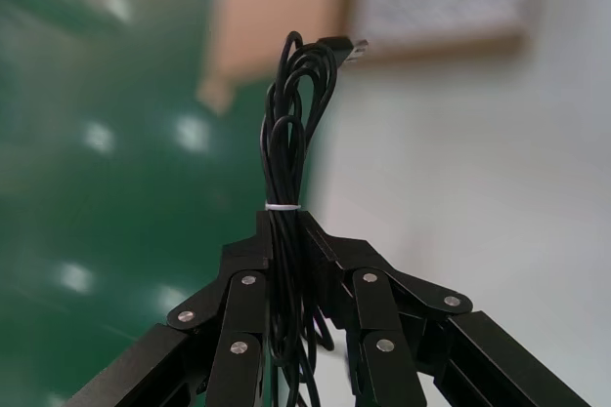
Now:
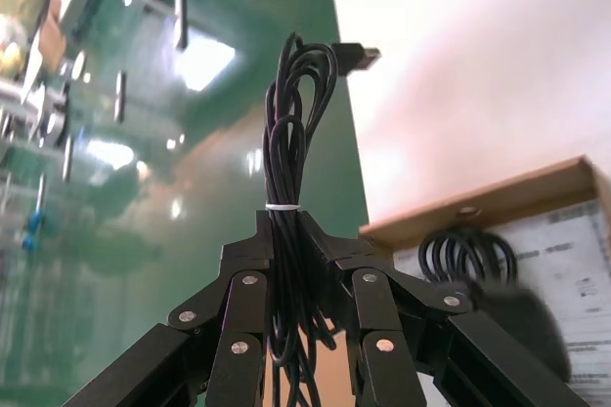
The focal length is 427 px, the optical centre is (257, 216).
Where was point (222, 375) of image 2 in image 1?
on the gripper
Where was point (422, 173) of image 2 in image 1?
out of view
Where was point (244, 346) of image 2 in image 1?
on the gripper
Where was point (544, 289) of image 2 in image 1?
out of view
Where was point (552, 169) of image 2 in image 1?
out of view
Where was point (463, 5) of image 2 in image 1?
out of view
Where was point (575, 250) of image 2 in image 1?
out of view
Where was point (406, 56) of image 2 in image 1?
out of view
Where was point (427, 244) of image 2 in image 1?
out of view
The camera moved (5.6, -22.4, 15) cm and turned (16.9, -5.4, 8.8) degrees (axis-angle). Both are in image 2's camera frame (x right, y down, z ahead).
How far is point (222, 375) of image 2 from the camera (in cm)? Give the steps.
Match in image 1: it moves with the camera, so can't triangulate
Estimated depth ~ 8.6 cm
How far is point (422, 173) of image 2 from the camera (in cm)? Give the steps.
Match in image 1: out of view, so can't triangulate
Estimated depth ~ 39.7 cm
